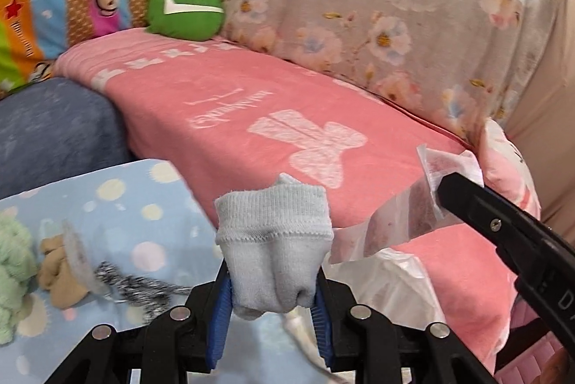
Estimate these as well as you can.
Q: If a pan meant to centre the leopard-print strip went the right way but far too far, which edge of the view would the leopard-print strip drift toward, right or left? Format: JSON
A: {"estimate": "right"}
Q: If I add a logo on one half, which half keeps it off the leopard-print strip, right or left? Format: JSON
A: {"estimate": "right"}
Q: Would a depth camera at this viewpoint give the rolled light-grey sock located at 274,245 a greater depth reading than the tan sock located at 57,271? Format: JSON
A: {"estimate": "no"}
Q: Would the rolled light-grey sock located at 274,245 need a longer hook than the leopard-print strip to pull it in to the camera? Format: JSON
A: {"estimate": "no"}
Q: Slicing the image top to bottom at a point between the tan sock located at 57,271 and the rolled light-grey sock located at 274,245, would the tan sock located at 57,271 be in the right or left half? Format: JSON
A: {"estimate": "left"}
